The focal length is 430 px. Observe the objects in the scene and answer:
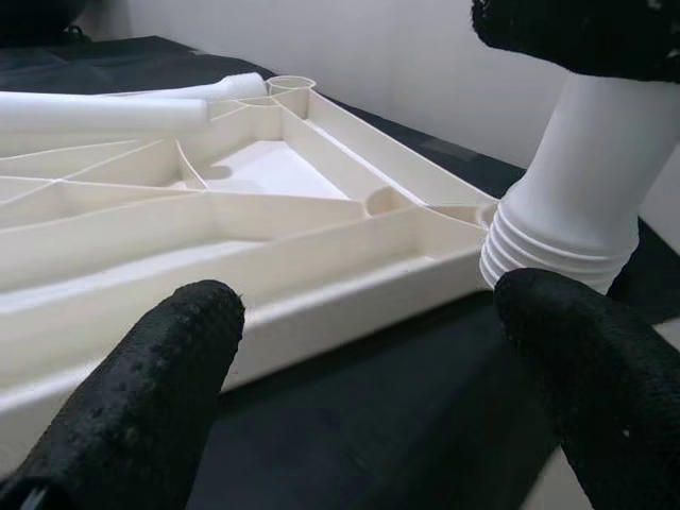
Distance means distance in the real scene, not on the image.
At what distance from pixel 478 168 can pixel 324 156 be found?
6.84 inches

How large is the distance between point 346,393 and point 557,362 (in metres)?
0.154

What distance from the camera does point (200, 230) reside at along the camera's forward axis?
281 mm

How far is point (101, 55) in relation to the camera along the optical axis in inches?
31.15

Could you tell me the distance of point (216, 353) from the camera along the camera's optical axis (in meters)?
0.085

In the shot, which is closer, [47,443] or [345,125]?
[47,443]

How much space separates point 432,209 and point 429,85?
0.294m

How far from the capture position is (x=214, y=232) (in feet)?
0.934

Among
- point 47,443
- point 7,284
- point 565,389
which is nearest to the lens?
point 47,443

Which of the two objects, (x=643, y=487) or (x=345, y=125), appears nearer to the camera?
(x=643, y=487)

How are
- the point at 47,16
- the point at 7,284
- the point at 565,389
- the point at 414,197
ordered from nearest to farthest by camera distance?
1. the point at 565,389
2. the point at 7,284
3. the point at 414,197
4. the point at 47,16

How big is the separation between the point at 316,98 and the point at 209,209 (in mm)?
249

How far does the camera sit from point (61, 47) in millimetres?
824

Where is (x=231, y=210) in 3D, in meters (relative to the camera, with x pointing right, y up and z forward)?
(-0.074, 0.028, 0.284)

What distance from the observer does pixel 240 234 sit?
0.944 feet

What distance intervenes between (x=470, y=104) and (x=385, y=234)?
0.950 feet

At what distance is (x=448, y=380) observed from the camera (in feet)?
0.761

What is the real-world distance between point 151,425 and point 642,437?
2.73 inches

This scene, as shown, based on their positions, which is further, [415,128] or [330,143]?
[415,128]

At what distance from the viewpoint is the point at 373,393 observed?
0.222m

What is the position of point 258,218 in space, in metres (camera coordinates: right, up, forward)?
(-0.056, 0.023, 0.285)

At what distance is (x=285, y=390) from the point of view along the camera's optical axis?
0.711ft

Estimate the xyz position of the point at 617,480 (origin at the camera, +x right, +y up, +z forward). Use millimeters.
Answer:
(41, -34, 65)
